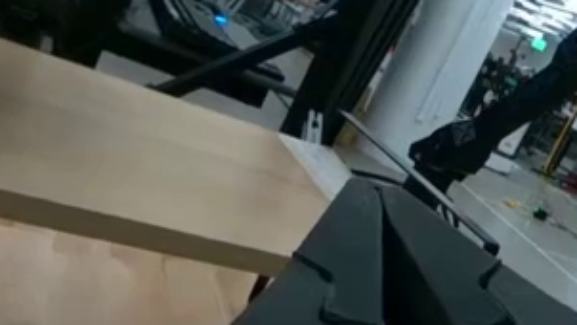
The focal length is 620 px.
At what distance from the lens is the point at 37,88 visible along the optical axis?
34.1cm

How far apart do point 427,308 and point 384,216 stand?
2.0cm

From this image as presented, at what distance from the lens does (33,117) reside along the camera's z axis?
1.009 ft

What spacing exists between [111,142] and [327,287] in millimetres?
271

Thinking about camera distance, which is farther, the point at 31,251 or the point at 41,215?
the point at 31,251

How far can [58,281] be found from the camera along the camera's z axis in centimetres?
45.3

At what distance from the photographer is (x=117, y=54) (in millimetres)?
1065

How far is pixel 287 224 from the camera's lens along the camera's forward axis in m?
0.33

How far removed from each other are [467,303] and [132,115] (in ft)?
1.06

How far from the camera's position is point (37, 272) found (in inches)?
17.78

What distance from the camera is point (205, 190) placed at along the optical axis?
1.051ft

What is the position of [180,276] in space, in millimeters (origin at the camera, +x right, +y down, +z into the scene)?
(-87, 91, 521)

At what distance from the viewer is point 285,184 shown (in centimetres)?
37.5

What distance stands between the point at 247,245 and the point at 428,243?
210mm

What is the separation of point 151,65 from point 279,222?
32.34 inches

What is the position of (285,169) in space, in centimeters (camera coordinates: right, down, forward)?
(-0.1, 0.4, 40.0)

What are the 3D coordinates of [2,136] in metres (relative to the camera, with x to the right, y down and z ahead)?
(-0.125, -0.012, 0.279)

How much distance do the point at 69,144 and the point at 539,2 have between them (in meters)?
4.29

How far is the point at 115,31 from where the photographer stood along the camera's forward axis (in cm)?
104.7
